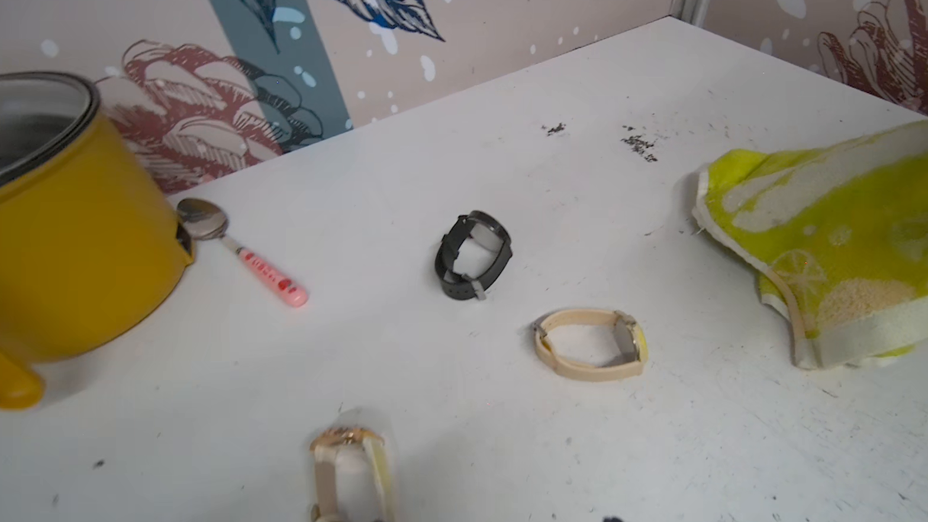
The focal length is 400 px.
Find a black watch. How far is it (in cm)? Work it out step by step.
Location: (469, 290)
Endpoints: (443, 239), (499, 275)
Span in pixels = sqrt((499 - 443)^2 + (275 - 239)^2) = 67 px
Real span: about 5.4 cm
Depth = focal length * real span / span in pixels = 400 * 5.4 / 67 = 32.2 cm
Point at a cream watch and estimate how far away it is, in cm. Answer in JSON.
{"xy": [575, 316], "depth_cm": 28.1}
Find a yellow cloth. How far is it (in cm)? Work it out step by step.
Location: (867, 223)
Endpoints: (840, 144), (874, 363)
Span in pixels = sqrt((874 - 840)^2 + (363 - 144)^2) = 222 px
Real span: about 12.5 cm
Depth = focal length * real span / span in pixels = 400 * 12.5 / 222 = 22.5 cm
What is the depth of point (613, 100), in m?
0.477
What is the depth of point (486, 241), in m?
0.342
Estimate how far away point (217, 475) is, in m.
0.237
